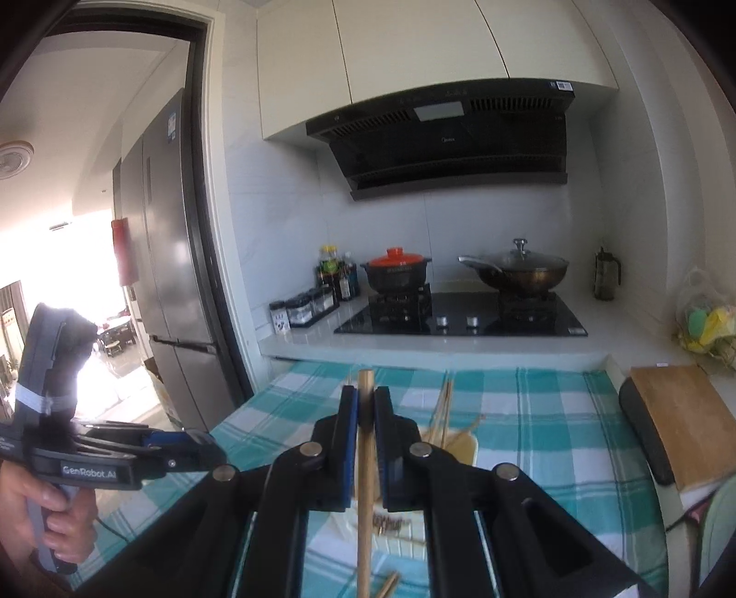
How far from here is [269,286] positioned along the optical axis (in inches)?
37.92

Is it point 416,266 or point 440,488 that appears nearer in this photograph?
point 440,488

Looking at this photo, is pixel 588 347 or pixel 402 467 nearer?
pixel 402 467

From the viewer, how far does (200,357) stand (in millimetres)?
1032

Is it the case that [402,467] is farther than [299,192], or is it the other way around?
[299,192]

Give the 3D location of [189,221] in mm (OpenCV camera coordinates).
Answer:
(-589, -328, 784)

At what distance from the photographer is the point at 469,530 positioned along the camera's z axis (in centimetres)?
4.8

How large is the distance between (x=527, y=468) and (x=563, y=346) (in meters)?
0.354

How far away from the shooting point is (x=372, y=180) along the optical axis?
105.7 cm

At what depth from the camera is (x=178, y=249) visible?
873mm

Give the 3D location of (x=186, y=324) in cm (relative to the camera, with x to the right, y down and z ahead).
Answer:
(-73.5, 2.5, 100.7)

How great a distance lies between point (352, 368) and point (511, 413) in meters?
0.426

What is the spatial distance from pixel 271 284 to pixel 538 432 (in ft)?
3.017

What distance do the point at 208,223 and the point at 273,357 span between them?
0.492 metres

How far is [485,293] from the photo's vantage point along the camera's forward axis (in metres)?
1.040

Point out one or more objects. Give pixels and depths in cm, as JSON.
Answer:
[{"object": "single wooden chopstick", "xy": [365, 469], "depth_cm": 11.4}]

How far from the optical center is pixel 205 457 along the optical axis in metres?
0.144

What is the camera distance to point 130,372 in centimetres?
319.3
